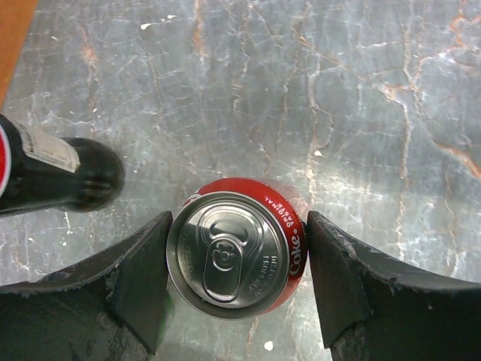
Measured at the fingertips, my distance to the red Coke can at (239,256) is 36 millimetres.
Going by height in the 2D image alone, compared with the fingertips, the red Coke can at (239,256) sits lower.
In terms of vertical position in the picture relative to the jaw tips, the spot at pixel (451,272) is further down.
